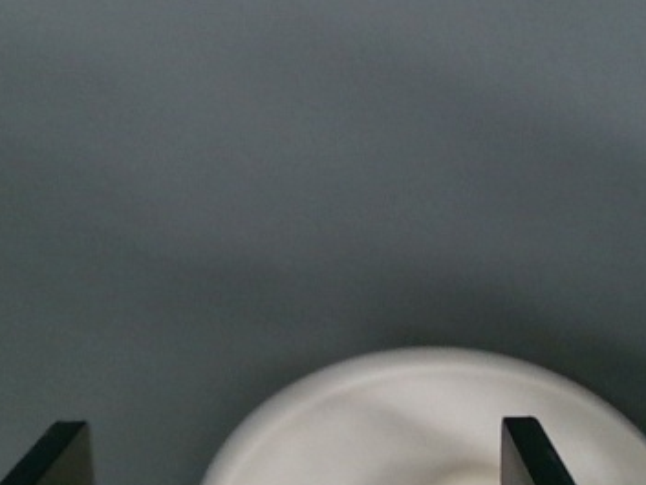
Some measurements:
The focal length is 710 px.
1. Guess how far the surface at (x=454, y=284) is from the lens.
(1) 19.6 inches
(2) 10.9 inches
2
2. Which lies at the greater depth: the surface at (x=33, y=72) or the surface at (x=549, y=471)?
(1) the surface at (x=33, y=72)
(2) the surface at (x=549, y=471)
1
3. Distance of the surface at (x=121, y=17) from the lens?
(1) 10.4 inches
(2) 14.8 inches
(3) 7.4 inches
1
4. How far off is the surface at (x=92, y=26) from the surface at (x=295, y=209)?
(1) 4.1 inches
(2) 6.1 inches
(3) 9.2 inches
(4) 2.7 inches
1
